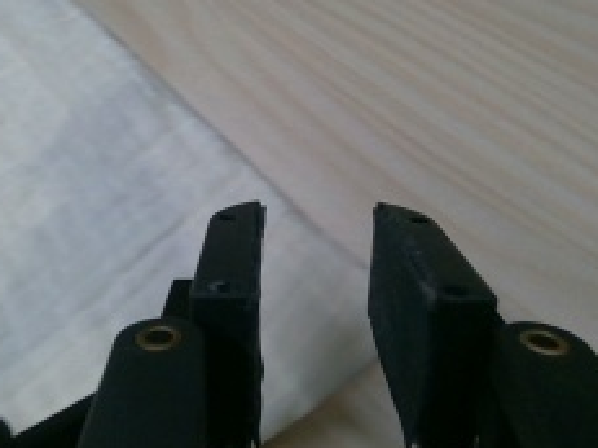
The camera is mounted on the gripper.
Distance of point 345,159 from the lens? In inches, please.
6.6 in
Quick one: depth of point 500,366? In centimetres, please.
6.9 cm
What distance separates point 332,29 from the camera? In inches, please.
7.5 in
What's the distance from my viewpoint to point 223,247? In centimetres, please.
8.5 cm
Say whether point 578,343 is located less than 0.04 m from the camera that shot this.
No
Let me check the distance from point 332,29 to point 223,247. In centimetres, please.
12.8 cm
